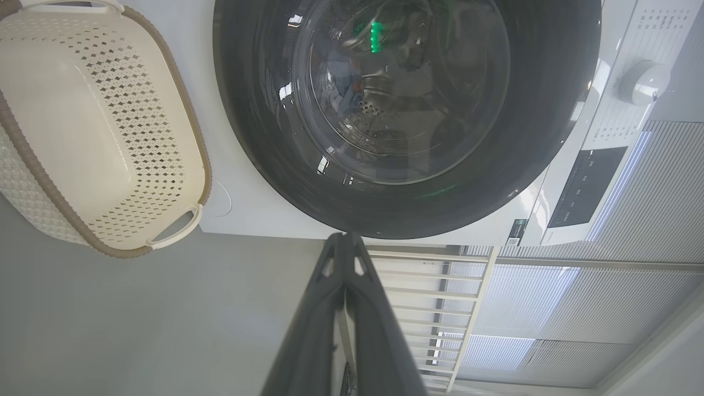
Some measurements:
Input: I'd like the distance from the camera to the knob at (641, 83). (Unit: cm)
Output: 30cm
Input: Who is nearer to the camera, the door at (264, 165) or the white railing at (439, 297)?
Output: the door
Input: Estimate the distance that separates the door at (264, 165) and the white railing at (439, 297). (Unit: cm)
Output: 141cm
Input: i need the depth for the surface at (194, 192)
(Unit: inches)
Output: 18in
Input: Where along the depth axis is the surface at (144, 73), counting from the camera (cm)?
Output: 37cm
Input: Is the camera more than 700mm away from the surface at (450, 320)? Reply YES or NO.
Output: YES
